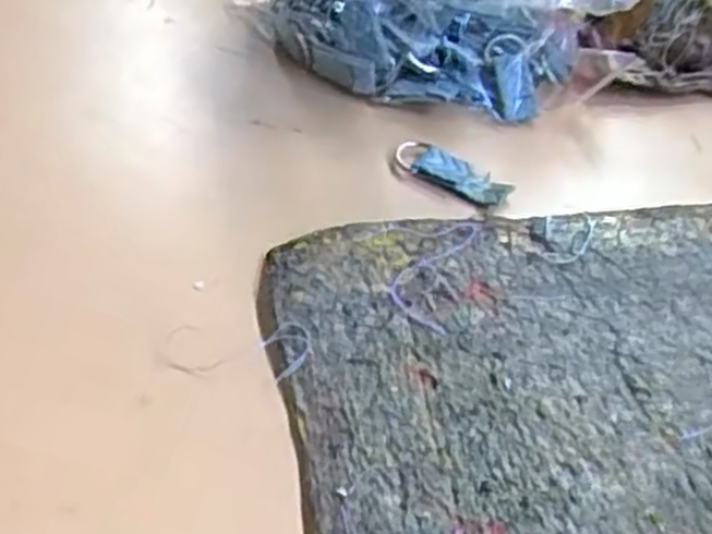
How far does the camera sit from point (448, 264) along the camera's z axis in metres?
0.364

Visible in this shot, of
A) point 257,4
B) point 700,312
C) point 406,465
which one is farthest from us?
point 257,4

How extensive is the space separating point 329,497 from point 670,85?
1.076ft

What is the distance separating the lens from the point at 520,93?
1.488 feet

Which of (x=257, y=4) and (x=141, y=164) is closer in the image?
(x=141, y=164)

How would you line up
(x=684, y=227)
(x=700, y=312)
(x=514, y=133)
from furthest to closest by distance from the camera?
1. (x=514, y=133)
2. (x=684, y=227)
3. (x=700, y=312)

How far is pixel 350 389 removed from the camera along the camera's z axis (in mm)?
317

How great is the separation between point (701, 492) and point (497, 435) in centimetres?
7.3

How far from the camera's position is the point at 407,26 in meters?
0.456

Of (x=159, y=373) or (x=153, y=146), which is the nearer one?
(x=159, y=373)

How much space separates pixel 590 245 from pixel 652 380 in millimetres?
77

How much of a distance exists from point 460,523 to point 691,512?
8.1 centimetres

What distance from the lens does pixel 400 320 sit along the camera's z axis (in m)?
0.341

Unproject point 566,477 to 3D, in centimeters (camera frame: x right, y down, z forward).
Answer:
(7.3, 7.3, 29.3)

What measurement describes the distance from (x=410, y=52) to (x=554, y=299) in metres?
0.166

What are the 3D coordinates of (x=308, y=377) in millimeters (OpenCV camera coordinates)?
(-18, 42, 320)

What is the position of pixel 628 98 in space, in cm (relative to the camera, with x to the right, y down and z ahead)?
(15.4, -9.5, 47.6)

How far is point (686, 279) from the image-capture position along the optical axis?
0.373 metres

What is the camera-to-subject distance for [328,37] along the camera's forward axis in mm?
451

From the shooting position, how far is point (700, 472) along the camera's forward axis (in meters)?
0.300

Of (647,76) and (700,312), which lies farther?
(647,76)

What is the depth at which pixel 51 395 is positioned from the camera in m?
0.310
